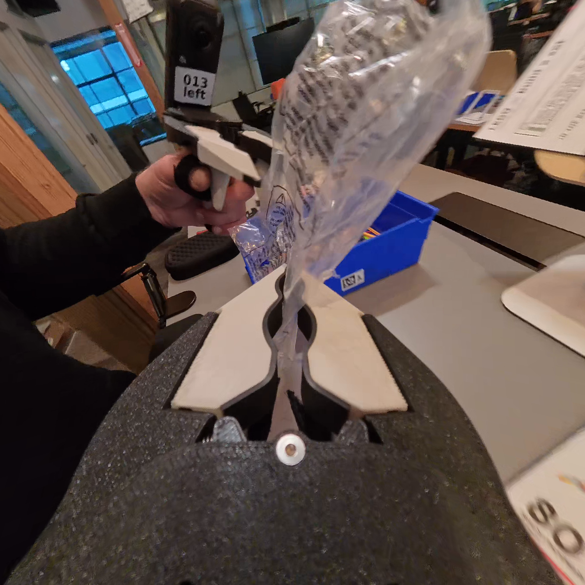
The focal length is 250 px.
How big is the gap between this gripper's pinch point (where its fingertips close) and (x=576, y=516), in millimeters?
292

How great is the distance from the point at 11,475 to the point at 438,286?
1.704 feet

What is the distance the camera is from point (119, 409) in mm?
62

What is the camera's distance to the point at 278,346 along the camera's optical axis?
12.4 centimetres

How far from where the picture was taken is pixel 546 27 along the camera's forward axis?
2.83 metres

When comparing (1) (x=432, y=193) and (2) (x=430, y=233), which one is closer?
(2) (x=430, y=233)

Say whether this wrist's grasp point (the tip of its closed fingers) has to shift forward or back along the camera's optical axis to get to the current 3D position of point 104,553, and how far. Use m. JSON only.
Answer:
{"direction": "back", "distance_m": 0.114}

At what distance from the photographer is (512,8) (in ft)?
12.60

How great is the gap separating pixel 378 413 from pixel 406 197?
0.42m

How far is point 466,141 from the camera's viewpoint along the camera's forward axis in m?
1.76

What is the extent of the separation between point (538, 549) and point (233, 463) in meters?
0.06

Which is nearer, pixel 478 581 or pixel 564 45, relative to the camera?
pixel 478 581

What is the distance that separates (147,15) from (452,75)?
2874mm

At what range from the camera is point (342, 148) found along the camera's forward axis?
7.3 cm

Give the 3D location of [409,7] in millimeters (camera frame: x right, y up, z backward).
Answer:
(31, 76, -66)

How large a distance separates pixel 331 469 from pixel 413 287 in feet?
1.31

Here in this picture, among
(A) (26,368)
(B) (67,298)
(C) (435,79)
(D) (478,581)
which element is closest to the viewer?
(D) (478,581)

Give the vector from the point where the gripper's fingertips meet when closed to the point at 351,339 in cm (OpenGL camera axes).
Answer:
(2.0, -3.1, 6.8)

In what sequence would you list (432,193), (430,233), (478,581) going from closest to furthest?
(478,581)
(430,233)
(432,193)

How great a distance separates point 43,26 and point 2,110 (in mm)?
6283

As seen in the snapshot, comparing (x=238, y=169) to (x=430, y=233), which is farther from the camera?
(x=430, y=233)

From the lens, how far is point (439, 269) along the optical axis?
40.9 cm

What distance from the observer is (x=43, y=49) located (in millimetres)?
3852

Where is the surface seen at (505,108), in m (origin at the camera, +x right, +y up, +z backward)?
(0.265, 0.230, -0.307)

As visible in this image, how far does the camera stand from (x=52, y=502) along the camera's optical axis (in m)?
0.22

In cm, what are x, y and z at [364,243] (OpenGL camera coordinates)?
(10.2, 6.9, -34.8)

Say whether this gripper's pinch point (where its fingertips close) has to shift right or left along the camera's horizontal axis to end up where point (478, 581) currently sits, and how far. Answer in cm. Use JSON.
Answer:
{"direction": "right", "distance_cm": 2.7}
